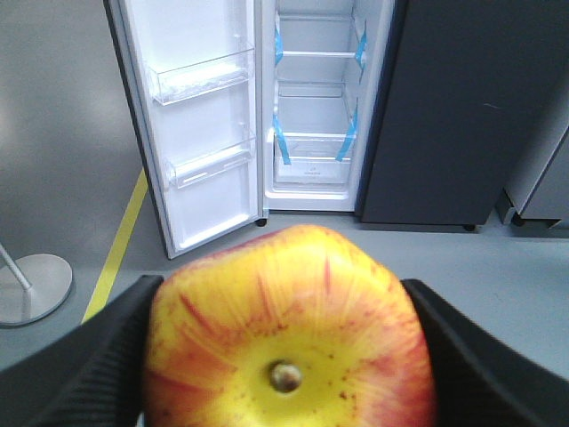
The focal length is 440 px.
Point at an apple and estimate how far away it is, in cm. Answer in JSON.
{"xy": [283, 329], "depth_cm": 8.9}
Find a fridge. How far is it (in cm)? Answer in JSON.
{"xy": [252, 93], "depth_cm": 125.4}
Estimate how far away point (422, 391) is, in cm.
9.0
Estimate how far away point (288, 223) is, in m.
1.684
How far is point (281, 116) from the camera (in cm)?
172.6
